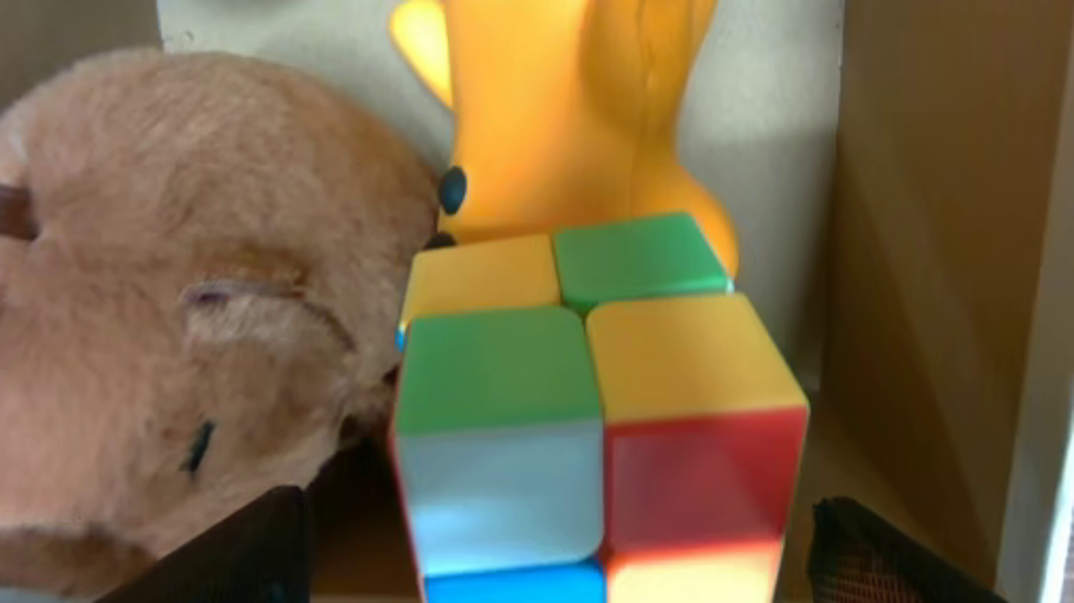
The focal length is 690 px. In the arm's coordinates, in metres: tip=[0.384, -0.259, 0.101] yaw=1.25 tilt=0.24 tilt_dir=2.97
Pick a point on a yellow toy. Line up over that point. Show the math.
Yellow toy: at (552, 49)
Where the gripper would land: (560, 522)
Error right in the picture: about -0.004 m
Error up in the picture: about 0.066 m
Picture right, in the arm's axes = (cos(yaw), sin(yaw)) = (cos(1.25), sin(1.25)) = (0.315, 0.949)
Picture up, in the arm's axes = (-sin(yaw), cos(yaw)) = (-0.949, 0.315)
Move = error right * picture right + error up * picture up = -0.004 * (0.315, 0.949) + 0.066 * (-0.949, 0.315) = (-0.064, 0.017) m
Goal = tip + move = (0.384, -0.259) + (-0.064, 0.017) = (0.320, -0.242) m
Distance to move = sqrt((-0.064)^2 + 0.017^2) = 0.066 m
Lined up already (within 0.02 m)? 0.066 >= 0.02, so no
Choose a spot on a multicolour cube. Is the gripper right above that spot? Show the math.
Multicolour cube: at (603, 412)
Where the gripper would land: (560, 522)
Error right in the picture: about 0.006 m
Error up in the picture: about 0.021 m
Picture right, in the arm's axes = (cos(yaw), sin(yaw)) = (cos(1.25), sin(1.25)) = (0.315, 0.949)
Picture up, in the arm's axes = (-sin(yaw), cos(yaw)) = (-0.949, 0.315)
Move = error right * picture right + error up * picture up = 0.006 * (0.315, 0.949) + 0.021 * (-0.949, 0.315) = (-0.018, 0.012) m
Goal = tip + move = (0.384, -0.259) + (-0.018, 0.012) = (0.366, -0.247) m
Distance to move = sqrt((-0.018)^2 + 0.012^2) = 0.022 m
Lined up (within 0.02 m)? 0.022 >= 0.02, so no
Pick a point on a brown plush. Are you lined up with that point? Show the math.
Brown plush: at (143, 353)
Where the gripper would land: (560, 522)
Error right in the picture: about -0.060 m
Error up in the picture: about 0.021 m
Picture right, in the arm's axes = (cos(yaw), sin(yaw)) = (cos(1.25), sin(1.25)) = (0.315, 0.949)
Picture up, in the arm's axes = (-sin(yaw), cos(yaw)) = (-0.949, 0.315)
Move = error right * picture right + error up * picture up = -0.060 * (0.315, 0.949) + 0.021 * (-0.949, 0.315) = (-0.039, -0.050) m
Goal = tip + move = (0.384, -0.259) + (-0.039, -0.050) = (0.345, -0.309) m
Distance to move = sqrt((-0.039)^2 + (-0.050)^2) = 0.063 m
Lined up (within 0.02 m)? 0.063 >= 0.02, so no
